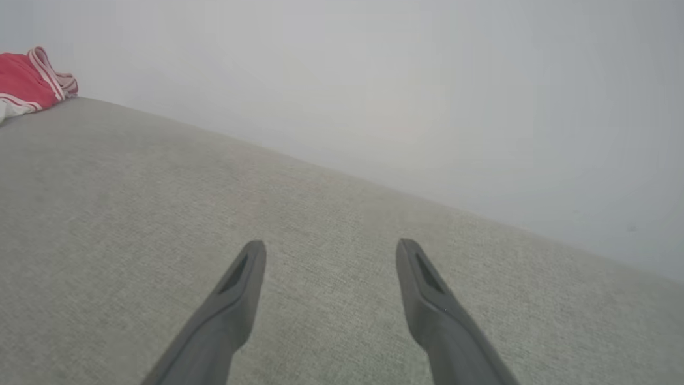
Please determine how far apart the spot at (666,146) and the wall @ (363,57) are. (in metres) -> approximately 0.329 m
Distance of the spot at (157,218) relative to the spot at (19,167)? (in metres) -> approximately 0.173 m
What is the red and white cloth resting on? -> The red and white cloth is on the grey textured surface.
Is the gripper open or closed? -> It is open.
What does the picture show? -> A gripper's two grey fingers point over a plain grey textured surface beside a pale wall, with some cloth at the far left edge.
